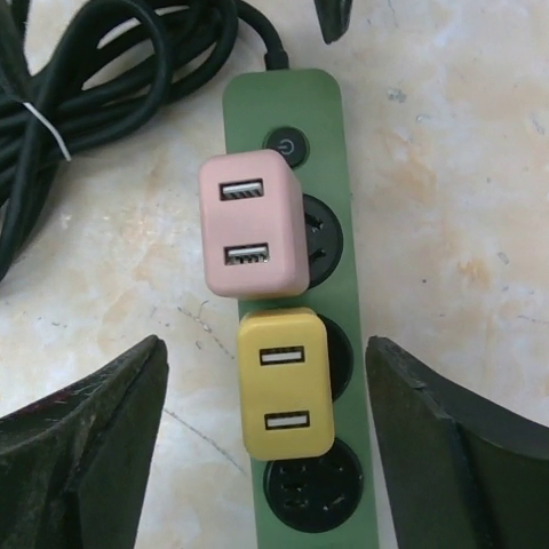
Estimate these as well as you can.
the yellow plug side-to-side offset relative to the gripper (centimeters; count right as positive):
0.4
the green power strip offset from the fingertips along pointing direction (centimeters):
9.2
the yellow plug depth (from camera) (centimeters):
13.8
